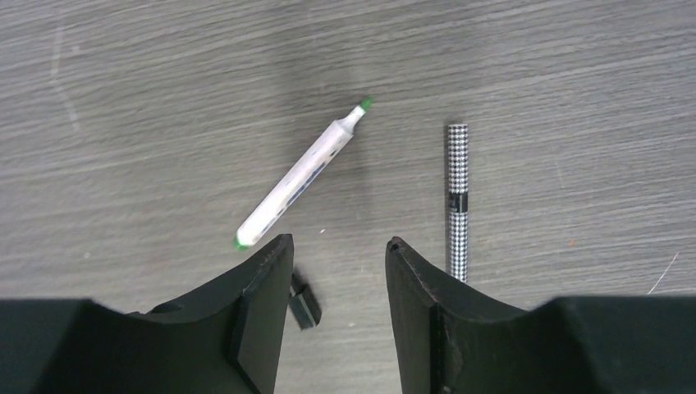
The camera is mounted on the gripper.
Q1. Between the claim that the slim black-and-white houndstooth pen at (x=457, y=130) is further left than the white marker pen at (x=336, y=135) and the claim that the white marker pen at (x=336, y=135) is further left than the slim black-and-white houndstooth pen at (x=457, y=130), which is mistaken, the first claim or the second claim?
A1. The first claim

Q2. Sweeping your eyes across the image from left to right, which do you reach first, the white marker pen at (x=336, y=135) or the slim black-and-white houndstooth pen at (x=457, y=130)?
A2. The white marker pen

